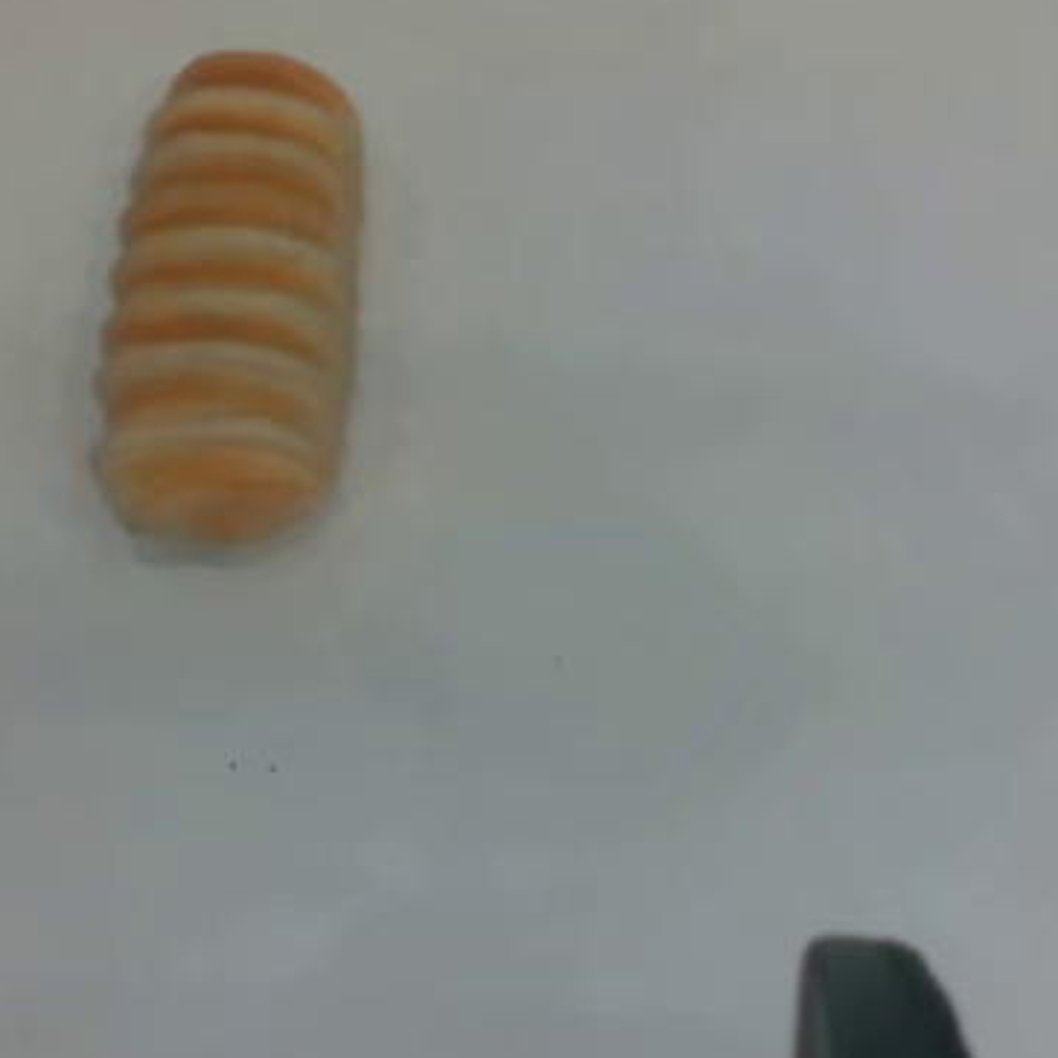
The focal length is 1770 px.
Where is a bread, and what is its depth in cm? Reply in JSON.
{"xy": [234, 301], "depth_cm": 45.2}
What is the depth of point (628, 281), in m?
0.516
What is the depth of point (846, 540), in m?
0.482
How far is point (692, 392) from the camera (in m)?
0.500
